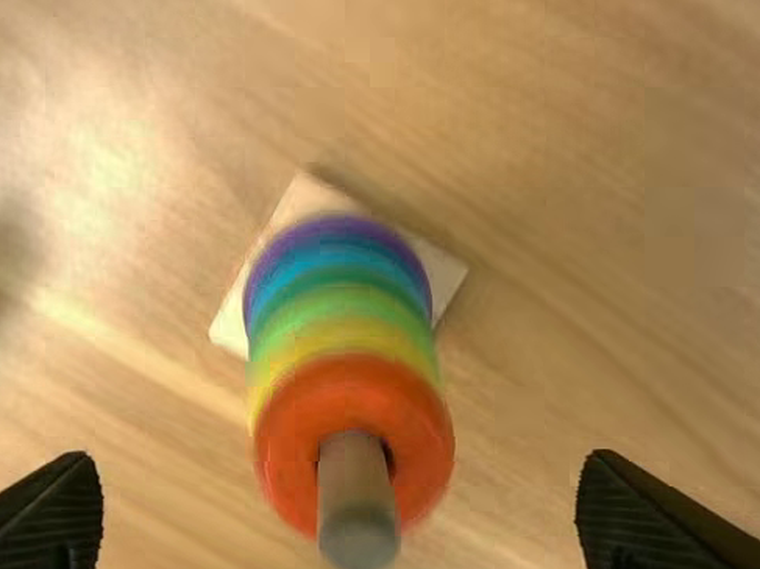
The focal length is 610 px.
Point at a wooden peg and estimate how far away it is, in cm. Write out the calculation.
Position in the image: (356, 488)
Opposite edges: (319, 503), (394, 503)
Size in pixels = 394 - 319 = 75 px
True size ≈ 1.3 cm
Depth = focal length · true size / size in pixels = 610 · 1.3 / 75 = 10.6 cm
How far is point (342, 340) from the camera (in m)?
0.15
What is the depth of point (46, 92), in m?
0.26
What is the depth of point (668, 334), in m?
0.29
